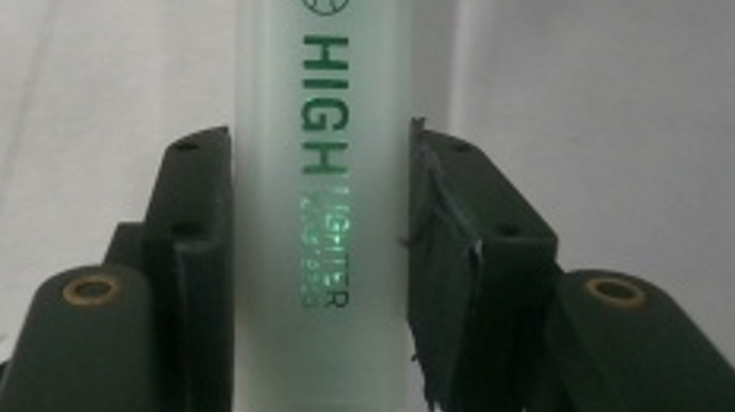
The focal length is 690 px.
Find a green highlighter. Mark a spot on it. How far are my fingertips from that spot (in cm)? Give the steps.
Where the fingertips would meet: pixel (300, 224), depth ≈ 10.8 cm
Green highlighter: pixel (321, 14), depth ≈ 8.5 cm
Forward = object depth - fingertip depth = 8.5 - 10.8 = -2.3 cm
Right of the fingertips ≈ 0.2 cm
Down from the fingertips ≈ -2.5 cm
Distance = √(forward² + right² + down²) = √((-2.3)² + 0.2² + (-2.5)²) = 3.4 cm
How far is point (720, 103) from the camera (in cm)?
12.7
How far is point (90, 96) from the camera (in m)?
0.143
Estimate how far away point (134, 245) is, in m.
0.081
